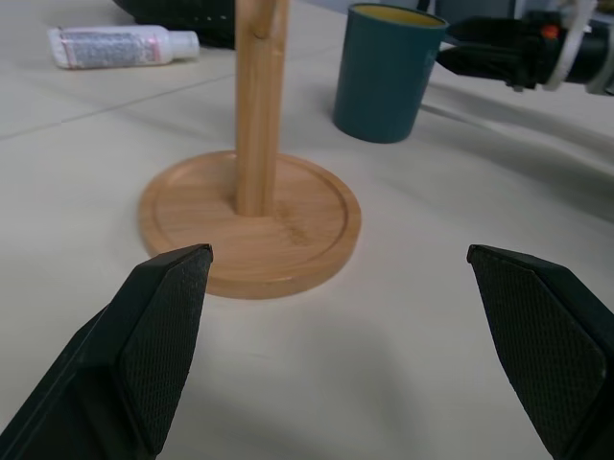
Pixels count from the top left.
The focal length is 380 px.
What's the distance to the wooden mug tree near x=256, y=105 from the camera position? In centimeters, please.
Approximately 17.5 cm.
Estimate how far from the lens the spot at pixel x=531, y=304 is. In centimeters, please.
Maybe 7.5 cm.
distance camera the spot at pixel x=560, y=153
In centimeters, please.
35.6 cm from the camera.
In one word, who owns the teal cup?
Unknown; the photo can't tell me that.
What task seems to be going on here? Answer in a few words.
Probably hanging a cup on a wooden stand.
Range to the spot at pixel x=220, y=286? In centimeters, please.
It's roughly 17.7 cm from the lens.
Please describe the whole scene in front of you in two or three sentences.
A wooden stand with a round base and an upright post sits on a pale tabletop, between my two dark gripper fingers in the foreground. Behind it to the right, another dark gripper is at a teal cup with a yellowish inside. A white tube or bottle with printed text lies on its side at the back left, near a dark object.
